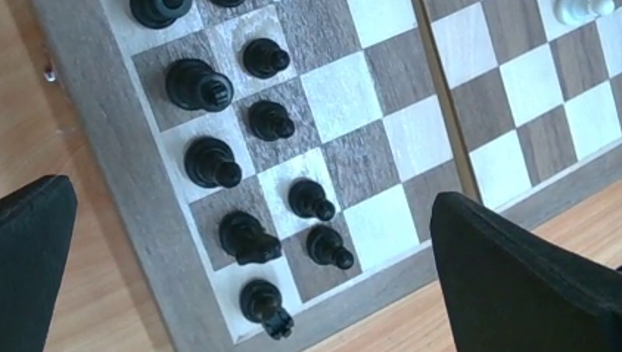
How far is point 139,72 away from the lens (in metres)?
0.229

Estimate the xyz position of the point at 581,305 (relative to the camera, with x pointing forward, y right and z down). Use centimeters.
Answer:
(8.6, 3.4, 1.6)

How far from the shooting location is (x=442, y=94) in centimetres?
28.4

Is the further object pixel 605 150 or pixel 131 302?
pixel 605 150

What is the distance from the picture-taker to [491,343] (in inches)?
4.59

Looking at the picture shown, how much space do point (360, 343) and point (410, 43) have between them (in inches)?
5.84

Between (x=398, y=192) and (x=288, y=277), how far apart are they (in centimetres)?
6.1

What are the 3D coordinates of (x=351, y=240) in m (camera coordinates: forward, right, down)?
(0.279, 0.016, 0.027)

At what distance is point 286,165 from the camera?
0.260m

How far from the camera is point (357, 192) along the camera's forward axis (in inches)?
10.84

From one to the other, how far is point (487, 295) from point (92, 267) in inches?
7.49

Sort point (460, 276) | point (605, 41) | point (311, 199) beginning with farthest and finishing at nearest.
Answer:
point (605, 41), point (311, 199), point (460, 276)

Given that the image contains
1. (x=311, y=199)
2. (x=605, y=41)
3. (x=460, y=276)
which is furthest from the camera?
(x=605, y=41)

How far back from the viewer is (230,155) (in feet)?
0.786

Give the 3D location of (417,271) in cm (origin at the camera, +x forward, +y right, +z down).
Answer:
(29.5, 4.7, 4.2)

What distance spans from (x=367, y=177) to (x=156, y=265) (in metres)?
0.095

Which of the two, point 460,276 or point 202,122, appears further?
point 202,122

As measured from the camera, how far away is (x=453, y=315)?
5.43 inches

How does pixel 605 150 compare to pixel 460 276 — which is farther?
pixel 605 150

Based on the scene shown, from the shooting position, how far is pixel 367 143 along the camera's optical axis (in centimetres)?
27.2

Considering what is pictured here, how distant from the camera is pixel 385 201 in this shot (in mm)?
281

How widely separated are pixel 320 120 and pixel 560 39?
125mm

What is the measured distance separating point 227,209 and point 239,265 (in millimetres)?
24
